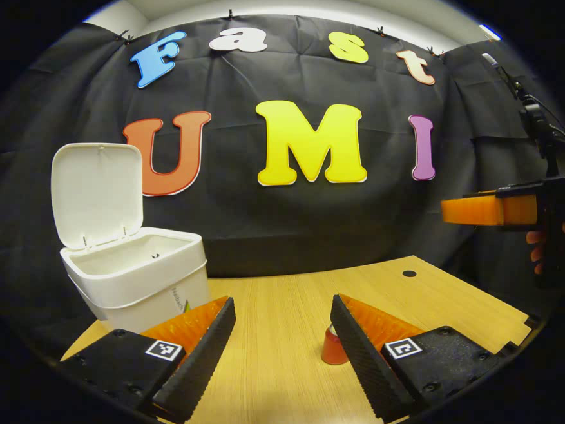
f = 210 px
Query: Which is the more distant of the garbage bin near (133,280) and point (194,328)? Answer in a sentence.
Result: The garbage bin near (133,280) lies farther out.
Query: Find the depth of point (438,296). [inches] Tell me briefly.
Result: 16.9 inches from the camera.
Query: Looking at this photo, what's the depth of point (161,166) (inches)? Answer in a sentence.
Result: I'd say 20.8 inches.
